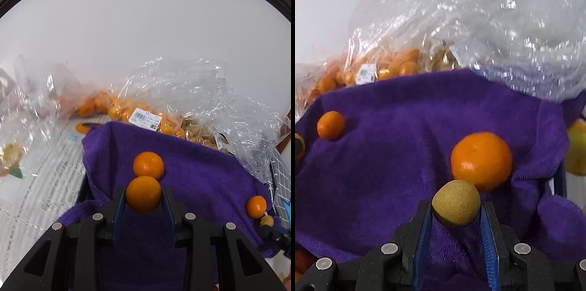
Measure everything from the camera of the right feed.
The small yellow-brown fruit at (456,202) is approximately 3 cm in width.
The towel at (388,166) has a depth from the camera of 20 cm.
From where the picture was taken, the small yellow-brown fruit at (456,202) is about 11 cm away.
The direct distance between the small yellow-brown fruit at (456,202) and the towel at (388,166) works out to 11 cm.
